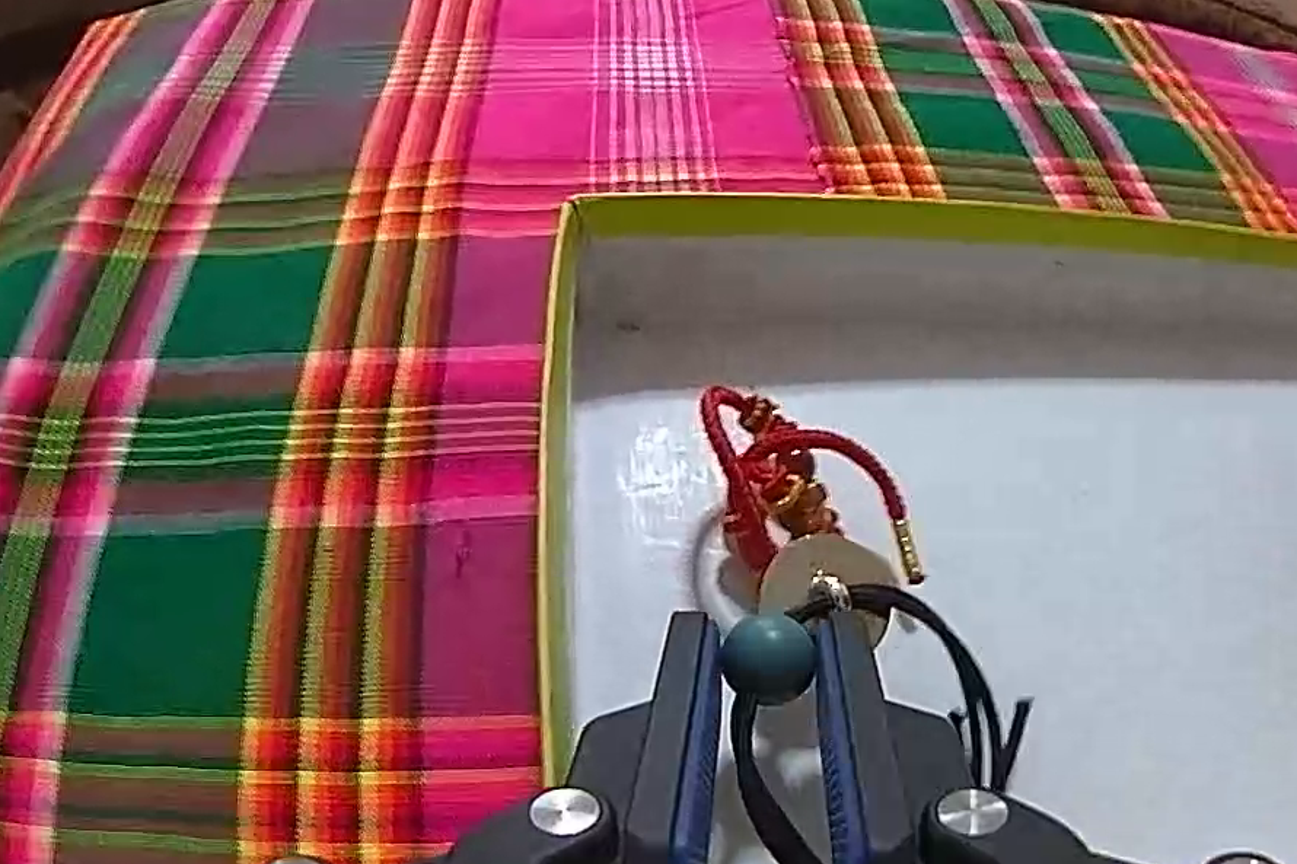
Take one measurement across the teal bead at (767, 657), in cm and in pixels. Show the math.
Physical size ≈ 1.2 cm
Opposite edges: (767, 614), (767, 704)
Size in pixels = 704 - 614 = 90 px
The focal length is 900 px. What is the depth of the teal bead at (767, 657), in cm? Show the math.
Distance = focal length × physical size / size in pixels = 900 × 1.2 / 90 = 12.0 cm
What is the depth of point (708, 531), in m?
0.158
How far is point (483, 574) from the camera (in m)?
0.147
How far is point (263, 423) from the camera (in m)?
0.157
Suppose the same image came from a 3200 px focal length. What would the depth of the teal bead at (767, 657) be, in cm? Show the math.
Distance = focal length × physical size / size in pixels = 3200 × 1.2 / 90 = 42.7 cm
